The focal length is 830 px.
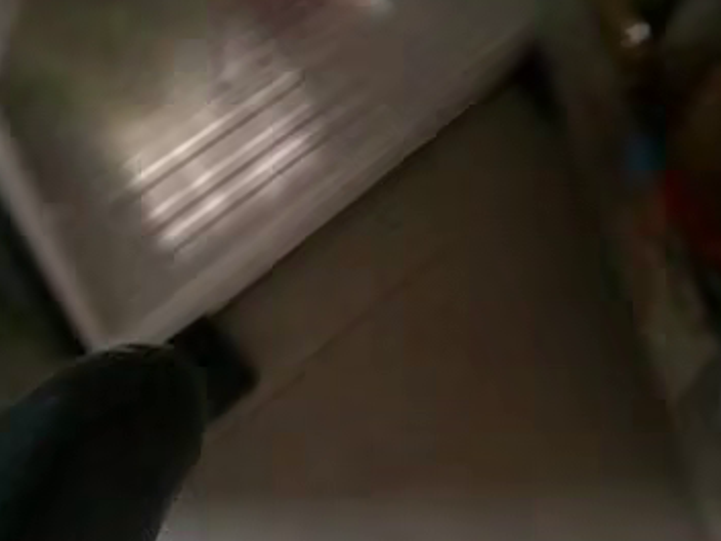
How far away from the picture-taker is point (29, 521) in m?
0.07

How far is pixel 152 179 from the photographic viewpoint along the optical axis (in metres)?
0.63

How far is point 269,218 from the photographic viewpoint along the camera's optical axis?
2.432 ft

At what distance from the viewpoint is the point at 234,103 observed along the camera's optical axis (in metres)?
0.66

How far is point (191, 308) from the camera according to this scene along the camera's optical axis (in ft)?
2.40

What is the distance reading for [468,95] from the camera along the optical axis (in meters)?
0.89

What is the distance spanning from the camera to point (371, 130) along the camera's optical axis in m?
0.80

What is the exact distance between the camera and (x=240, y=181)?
704 mm

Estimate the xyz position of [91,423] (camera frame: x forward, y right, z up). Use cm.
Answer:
(7.8, -2.5, -1.4)
